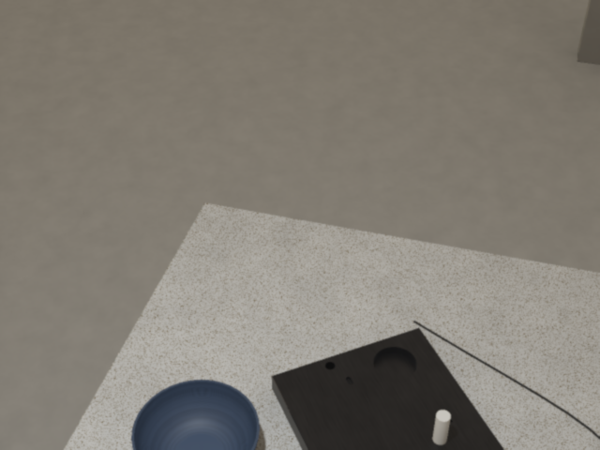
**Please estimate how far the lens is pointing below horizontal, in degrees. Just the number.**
41

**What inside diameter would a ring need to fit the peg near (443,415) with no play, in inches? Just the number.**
0.6

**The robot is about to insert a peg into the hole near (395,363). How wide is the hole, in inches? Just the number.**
2.1

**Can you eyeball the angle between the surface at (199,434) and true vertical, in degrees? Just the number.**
87

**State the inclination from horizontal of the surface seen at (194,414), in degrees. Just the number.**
42

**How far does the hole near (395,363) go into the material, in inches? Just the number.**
0.5

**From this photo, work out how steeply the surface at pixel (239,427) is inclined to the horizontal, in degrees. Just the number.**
47

